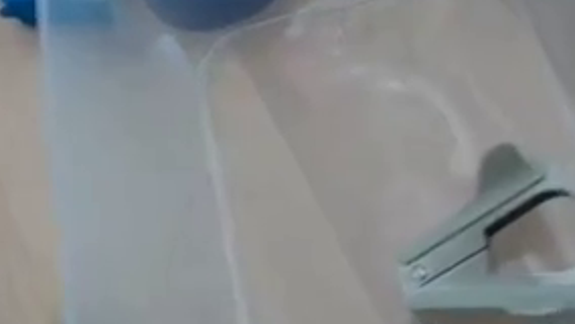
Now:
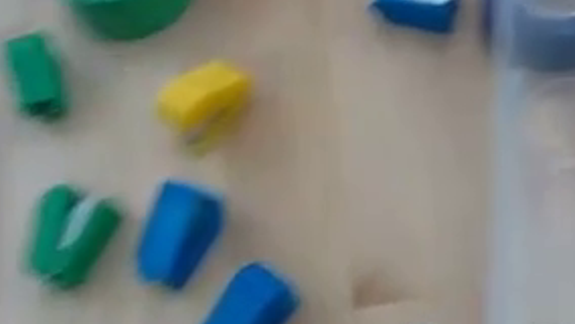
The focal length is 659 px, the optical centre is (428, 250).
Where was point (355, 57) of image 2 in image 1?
[3, 79]
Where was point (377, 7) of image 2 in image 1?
[8, 12]
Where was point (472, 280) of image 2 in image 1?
[191, 286]
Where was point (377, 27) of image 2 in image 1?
[19, 37]
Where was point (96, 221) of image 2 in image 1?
out of view
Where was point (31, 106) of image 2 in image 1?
out of view
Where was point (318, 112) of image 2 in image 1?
out of view
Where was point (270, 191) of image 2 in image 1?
out of view
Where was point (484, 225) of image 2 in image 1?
[191, 220]
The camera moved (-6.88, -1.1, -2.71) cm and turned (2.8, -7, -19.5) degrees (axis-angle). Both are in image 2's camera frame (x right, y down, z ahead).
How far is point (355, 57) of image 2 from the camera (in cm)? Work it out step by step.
In image 1: (3, 79)
Lens distortion: too large to triangulate
Estimated depth ≈ 29.4 cm
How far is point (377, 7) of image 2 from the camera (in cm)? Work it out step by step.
In image 1: (8, 12)
Lens distortion: small
Without the rotation = (8, 12) rotated by (-2.8, 7, 19.5) degrees = (207, -43)
Disparity in x = 207 - 377 = -170 px
Pixels from centre = 207 - 428 = -221 px
Depth = (focal length * move right - pixels from centre * move ahead) / disparity = (659 * (-6.88) - (-221) * (-2.71)) / (-170) = (-4533.92 - 598.91) / (-170) = -5132.83 / (-170) = 30.2 cm
